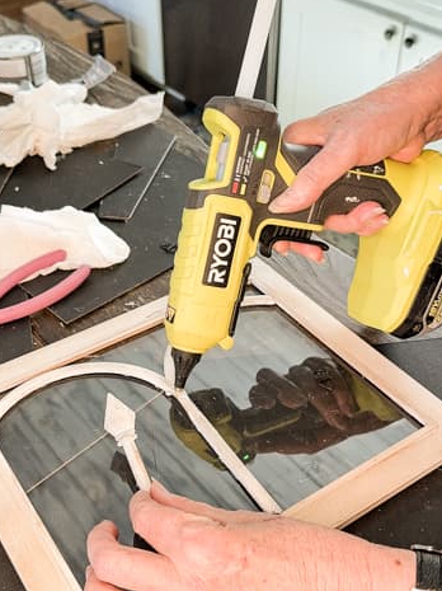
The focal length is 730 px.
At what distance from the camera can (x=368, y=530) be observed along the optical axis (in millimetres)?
644

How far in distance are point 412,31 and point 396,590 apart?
5.37 feet

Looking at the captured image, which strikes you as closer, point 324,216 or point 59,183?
point 324,216

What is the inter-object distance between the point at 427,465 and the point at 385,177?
30 centimetres

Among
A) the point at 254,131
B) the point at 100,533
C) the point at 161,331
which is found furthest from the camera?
the point at 161,331

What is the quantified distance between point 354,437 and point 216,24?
2.04 m

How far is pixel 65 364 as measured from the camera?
806 millimetres

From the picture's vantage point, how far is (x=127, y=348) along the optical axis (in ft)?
2.75

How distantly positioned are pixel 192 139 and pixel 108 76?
0.87 feet

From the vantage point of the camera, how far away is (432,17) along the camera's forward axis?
1.83m

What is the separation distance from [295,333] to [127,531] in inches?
12.6

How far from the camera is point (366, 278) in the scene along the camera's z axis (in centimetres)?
84

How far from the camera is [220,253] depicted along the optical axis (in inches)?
28.2

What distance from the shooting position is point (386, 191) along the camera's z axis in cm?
80

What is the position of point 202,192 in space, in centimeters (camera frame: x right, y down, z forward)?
(-2, -10, 71)

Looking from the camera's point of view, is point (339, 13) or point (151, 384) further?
point (339, 13)

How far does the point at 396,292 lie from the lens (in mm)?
798

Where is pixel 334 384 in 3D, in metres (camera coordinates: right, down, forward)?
(0.12, 0.10, 0.80)

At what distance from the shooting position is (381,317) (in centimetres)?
82

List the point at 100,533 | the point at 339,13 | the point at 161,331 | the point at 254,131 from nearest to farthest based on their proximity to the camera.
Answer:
the point at 100,533, the point at 254,131, the point at 161,331, the point at 339,13

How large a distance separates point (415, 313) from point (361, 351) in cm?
7

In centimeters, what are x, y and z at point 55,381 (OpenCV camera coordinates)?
(-18, 9, 79)

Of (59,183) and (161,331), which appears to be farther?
(59,183)
